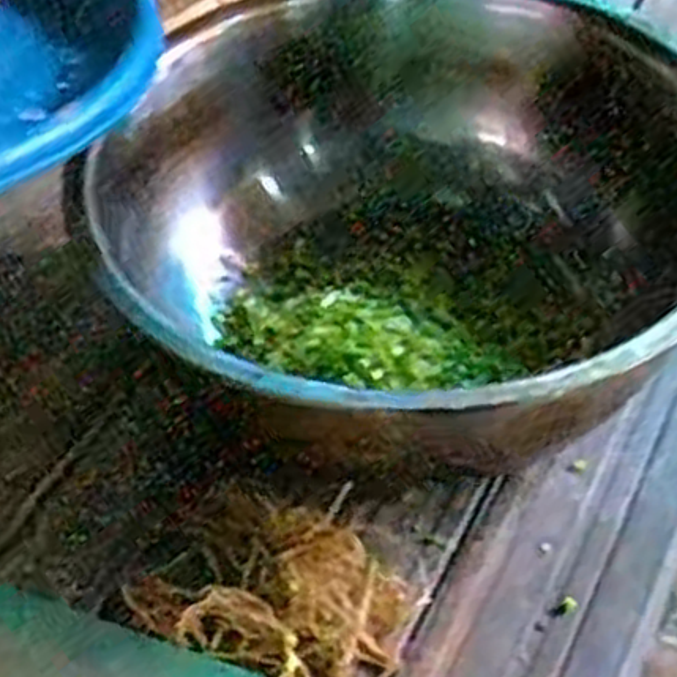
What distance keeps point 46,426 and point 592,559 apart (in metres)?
0.322

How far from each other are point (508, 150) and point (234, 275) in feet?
0.656

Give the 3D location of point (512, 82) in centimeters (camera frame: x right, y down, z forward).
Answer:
(11.0, -16.3, 73.9)

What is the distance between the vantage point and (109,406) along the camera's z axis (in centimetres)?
64.9

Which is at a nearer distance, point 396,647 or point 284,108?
point 396,647

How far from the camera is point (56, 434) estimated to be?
0.643m

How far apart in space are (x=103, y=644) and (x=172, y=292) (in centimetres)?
23.4

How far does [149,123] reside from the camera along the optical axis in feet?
2.284

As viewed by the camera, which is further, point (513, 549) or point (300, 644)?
point (513, 549)

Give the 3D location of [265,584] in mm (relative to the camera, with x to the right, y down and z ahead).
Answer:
(-39, 130, 576)

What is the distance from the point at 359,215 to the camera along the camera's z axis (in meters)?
0.771

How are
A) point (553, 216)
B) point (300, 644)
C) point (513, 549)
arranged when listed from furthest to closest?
point (553, 216)
point (513, 549)
point (300, 644)

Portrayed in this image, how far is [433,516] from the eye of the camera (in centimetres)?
63.0

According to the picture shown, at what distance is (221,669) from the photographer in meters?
0.557

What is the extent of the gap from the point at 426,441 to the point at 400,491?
0.037m

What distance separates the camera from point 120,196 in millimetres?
703

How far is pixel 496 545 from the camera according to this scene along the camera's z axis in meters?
0.632

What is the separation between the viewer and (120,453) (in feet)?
2.087

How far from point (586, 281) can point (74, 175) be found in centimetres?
31.7

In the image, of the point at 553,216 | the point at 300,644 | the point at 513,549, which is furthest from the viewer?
the point at 553,216

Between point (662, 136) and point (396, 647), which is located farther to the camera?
point (662, 136)

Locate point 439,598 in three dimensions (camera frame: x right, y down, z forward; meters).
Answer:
(0.054, 0.141, 0.600)

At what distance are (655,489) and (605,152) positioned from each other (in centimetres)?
20.7
